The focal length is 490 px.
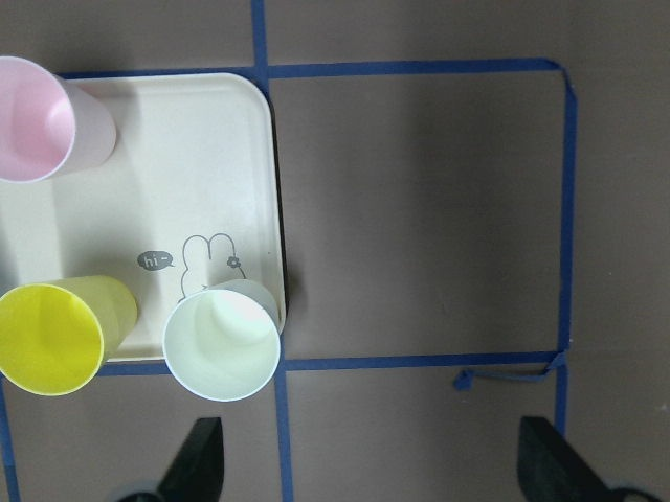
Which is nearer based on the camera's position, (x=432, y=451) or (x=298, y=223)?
(x=298, y=223)

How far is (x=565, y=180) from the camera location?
0.39 meters

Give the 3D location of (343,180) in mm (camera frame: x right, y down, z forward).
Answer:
(5, -58, 386)

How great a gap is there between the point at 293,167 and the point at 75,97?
0.509ft

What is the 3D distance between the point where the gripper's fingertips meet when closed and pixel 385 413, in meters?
0.27

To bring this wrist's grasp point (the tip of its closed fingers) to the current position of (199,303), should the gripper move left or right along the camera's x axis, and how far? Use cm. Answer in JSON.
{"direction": "left", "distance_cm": 12.1}

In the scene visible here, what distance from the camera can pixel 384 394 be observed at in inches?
16.33

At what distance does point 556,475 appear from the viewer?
12.0 cm

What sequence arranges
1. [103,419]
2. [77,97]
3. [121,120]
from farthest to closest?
[103,419] → [121,120] → [77,97]

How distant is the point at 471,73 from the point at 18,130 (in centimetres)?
33.2

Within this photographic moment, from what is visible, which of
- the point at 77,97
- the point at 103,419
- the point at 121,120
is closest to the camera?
the point at 77,97

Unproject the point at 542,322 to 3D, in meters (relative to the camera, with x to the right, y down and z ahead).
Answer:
(0.172, 0.058, 0.406)

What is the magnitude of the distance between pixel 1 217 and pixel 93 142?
123 mm

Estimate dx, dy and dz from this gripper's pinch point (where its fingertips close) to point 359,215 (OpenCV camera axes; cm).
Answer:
(0.5, -8.7, 23.1)

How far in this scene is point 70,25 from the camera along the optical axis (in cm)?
36.5

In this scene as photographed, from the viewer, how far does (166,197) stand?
15.17 inches

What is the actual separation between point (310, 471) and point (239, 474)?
6.2 centimetres

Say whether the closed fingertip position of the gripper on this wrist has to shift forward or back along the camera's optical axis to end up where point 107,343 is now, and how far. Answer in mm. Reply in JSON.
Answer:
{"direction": "forward", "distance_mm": 163}

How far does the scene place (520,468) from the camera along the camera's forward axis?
14.4 centimetres

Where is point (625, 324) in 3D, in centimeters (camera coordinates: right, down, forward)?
(24.2, 6.0, 40.7)

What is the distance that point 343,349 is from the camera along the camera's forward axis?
16.09 inches

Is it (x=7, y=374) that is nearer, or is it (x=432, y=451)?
(x=7, y=374)

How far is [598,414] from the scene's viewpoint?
0.42 metres

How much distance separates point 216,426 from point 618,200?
0.37 meters

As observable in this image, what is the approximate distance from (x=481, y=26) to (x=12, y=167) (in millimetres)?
346

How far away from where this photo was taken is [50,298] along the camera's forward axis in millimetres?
358

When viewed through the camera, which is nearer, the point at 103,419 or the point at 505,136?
the point at 505,136
